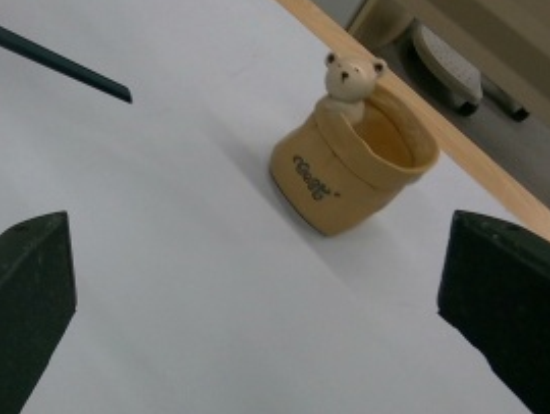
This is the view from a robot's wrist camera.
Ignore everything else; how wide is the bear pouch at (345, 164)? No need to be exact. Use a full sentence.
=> The estimated width of the bear pouch at (345, 164) is 10 centimeters.
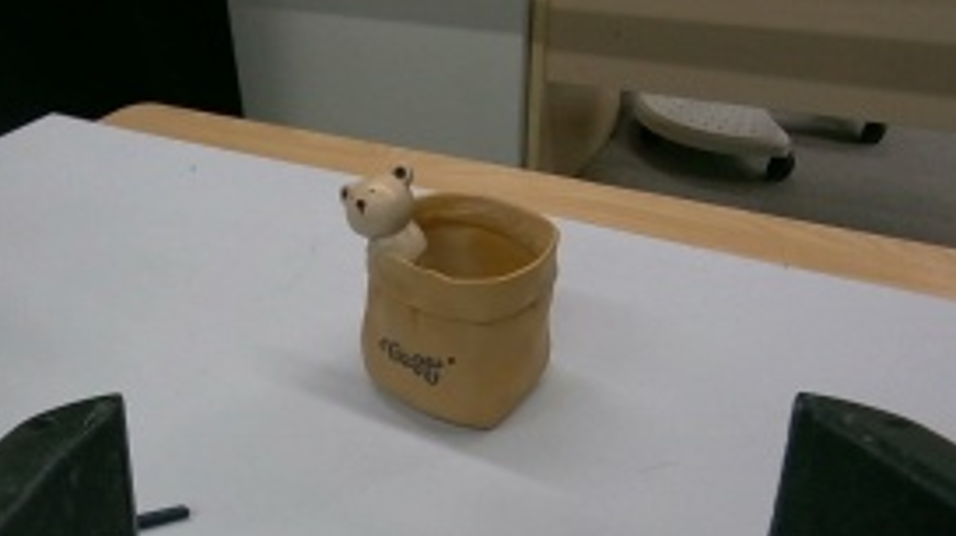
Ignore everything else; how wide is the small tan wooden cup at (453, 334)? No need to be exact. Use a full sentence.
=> The estimated width of the small tan wooden cup at (453, 334) is 7 centimeters.
